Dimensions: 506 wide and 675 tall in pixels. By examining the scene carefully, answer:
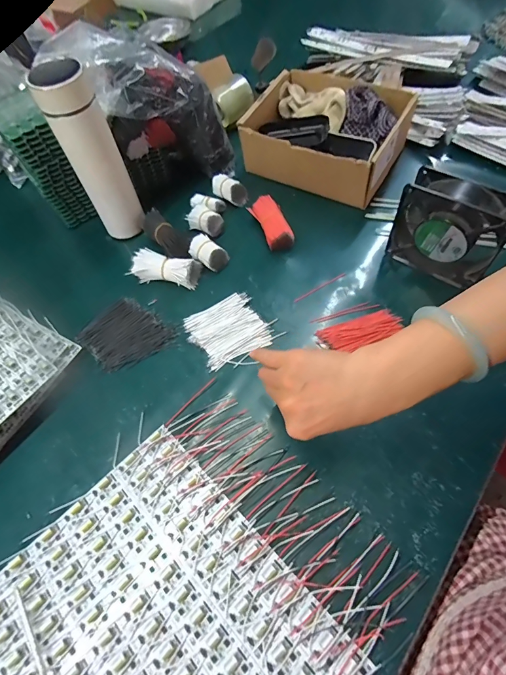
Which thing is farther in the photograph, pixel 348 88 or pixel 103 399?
pixel 348 88

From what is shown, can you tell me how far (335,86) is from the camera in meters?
0.578

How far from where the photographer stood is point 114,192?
0.500m

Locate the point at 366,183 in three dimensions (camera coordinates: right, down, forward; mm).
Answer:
(158, -215, 517)

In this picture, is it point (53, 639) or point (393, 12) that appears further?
point (393, 12)

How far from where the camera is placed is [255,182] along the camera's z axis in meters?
0.606

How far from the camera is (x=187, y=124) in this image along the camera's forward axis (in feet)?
1.764

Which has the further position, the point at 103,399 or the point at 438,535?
the point at 103,399

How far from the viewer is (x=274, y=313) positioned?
486mm

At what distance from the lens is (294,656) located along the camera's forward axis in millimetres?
315

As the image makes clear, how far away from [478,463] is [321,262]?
305 millimetres

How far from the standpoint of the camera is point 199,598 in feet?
1.113

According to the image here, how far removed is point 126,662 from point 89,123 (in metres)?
0.550

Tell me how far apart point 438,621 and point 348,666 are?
0.107 meters

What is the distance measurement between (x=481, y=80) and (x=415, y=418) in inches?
25.63

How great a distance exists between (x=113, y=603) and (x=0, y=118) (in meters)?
0.593

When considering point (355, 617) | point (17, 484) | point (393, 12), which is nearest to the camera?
point (355, 617)

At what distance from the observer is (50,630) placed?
1.094ft

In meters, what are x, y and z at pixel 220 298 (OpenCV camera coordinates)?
(-0.046, -0.054, 0.508)

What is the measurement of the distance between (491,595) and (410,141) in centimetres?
61.1

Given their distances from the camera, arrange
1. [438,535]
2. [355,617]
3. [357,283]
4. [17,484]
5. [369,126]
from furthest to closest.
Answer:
[369,126] > [357,283] > [17,484] > [438,535] > [355,617]

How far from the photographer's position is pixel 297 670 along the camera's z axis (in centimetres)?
31.0

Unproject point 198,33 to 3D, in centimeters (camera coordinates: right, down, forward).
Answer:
(-13.0, -72.2, 86.5)
